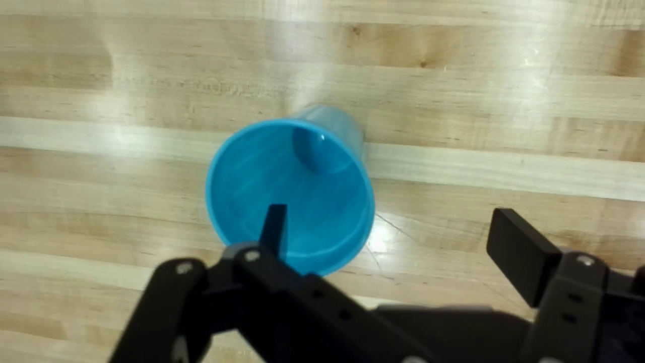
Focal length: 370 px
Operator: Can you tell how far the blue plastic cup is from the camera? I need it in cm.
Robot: 27.6
